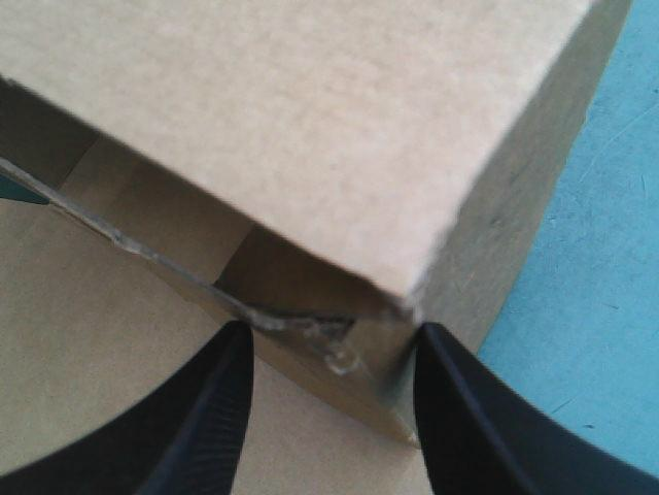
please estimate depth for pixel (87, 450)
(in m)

The camera is 0.068 meters from pixel (87, 450).

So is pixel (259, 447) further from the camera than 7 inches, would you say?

Yes.

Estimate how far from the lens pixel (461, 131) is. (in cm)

Around 7.7 centimeters.

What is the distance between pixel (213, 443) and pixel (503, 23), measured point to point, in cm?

About 8.5 centimeters.

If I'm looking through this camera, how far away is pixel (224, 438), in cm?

That's 9.6 centimeters.

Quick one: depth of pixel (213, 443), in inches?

Around 3.4 inches.

